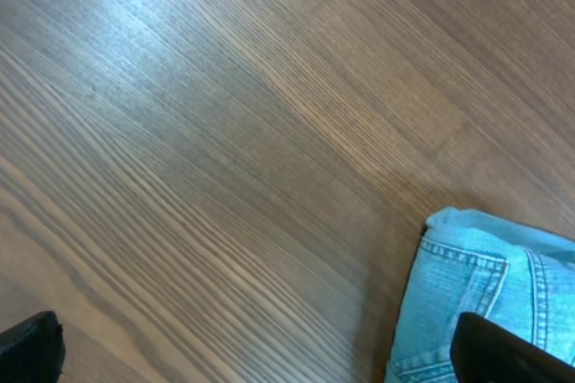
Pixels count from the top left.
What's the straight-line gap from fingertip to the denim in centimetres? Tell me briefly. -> It's 26.8cm.
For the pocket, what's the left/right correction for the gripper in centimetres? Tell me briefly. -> 15.2cm right, roughly.
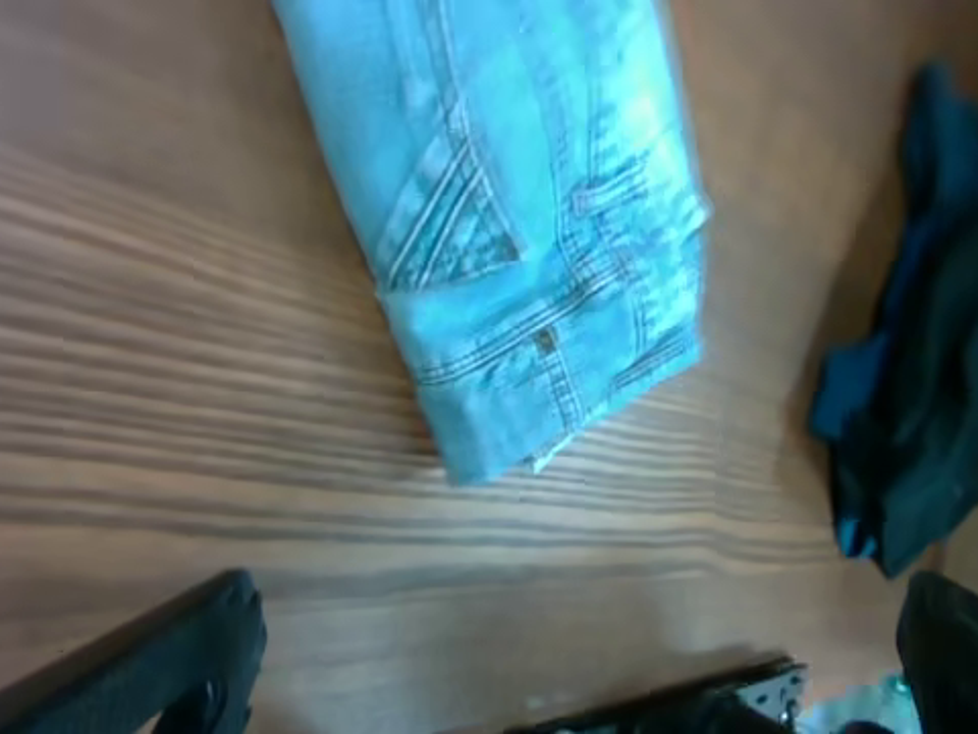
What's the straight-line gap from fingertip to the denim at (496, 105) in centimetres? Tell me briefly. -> It's 21.7cm.
